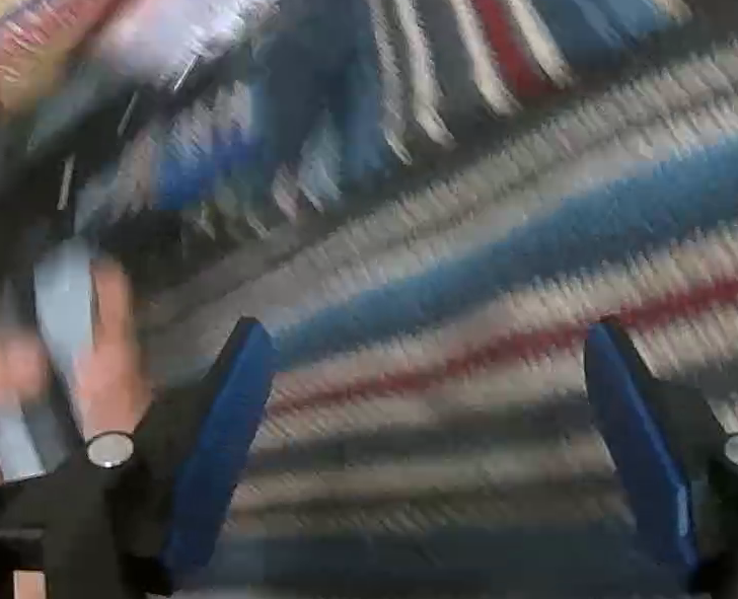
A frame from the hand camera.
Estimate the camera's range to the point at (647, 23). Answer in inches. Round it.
7 in

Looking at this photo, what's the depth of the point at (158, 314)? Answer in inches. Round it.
15 in

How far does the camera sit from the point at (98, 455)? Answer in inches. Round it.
3 in

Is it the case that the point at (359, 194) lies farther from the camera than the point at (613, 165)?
yes

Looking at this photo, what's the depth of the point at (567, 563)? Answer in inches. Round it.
6 in

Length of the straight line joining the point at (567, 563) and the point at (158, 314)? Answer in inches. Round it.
12 in

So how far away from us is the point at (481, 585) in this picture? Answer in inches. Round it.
7 in

